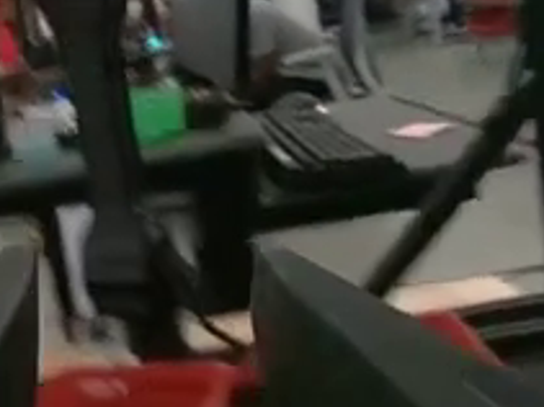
- The spot at pixel (140, 318) — depth? In centimetres, please.
- 70.8 centimetres
- Which of these is closer to the viewer: the spot at pixel (475, 374) or the spot at pixel (176, 351)?
- the spot at pixel (475, 374)
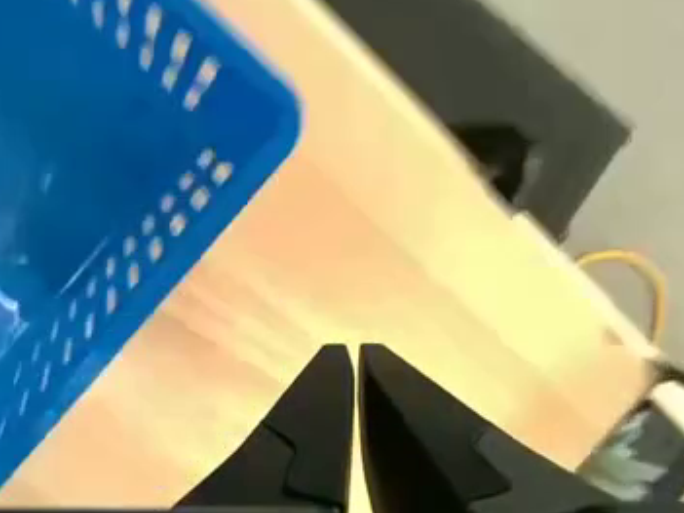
- The spot at pixel (121, 213) — depth? In centimetres, please.
- 20.1 centimetres
- Which of these is closer to the viewer: the spot at pixel (26, 49) or the spot at pixel (228, 313)?
- the spot at pixel (26, 49)
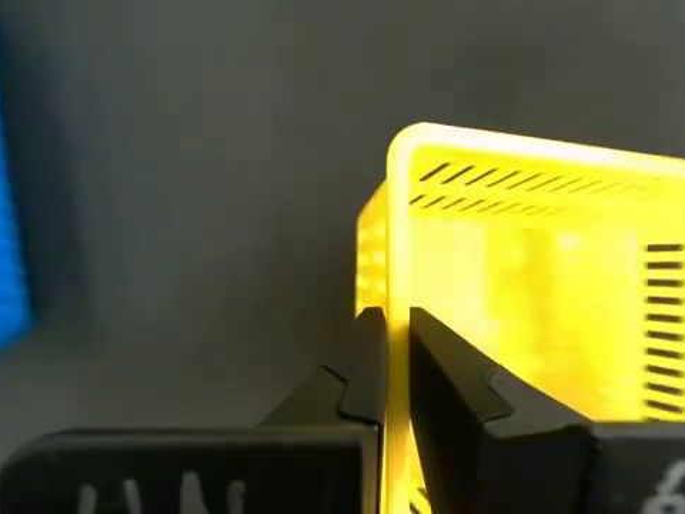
- The spot at pixel (354, 149) — depth? In centimetres, please.
- 18.3 centimetres
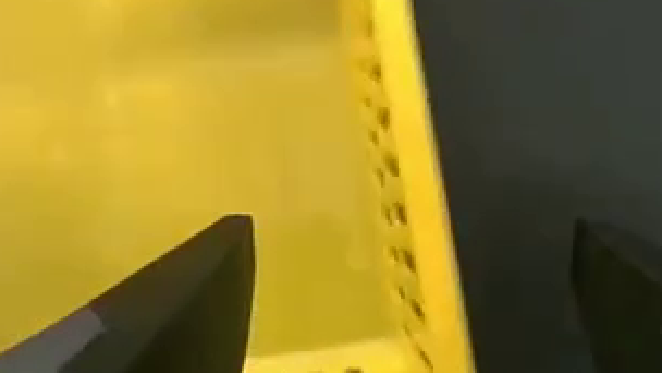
- The spot at pixel (552, 88) — depth? In centimetres, please.
- 14.9 centimetres
